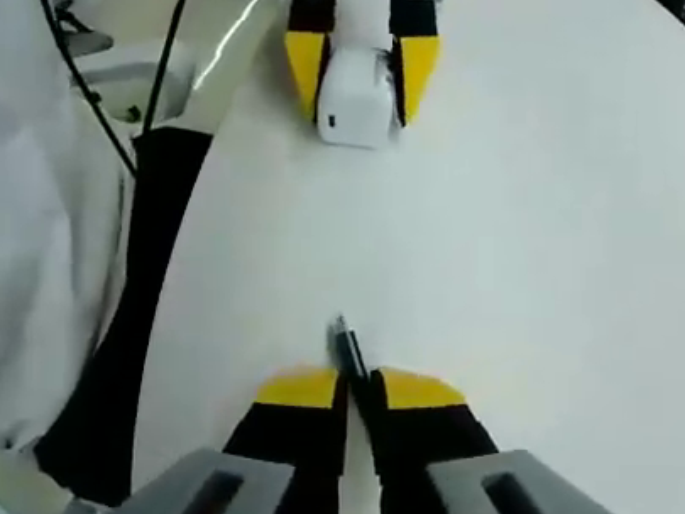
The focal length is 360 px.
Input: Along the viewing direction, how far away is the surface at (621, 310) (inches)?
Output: I'd say 5.7 in.
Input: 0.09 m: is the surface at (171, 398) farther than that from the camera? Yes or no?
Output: Yes.
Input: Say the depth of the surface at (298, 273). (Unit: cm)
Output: I'd estimate 15.0 cm.
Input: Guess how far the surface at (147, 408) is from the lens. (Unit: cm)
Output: Approximately 11.8 cm.
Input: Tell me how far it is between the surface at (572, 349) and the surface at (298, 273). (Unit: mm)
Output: roughly 130 mm
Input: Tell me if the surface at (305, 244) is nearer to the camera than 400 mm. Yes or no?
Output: Yes.
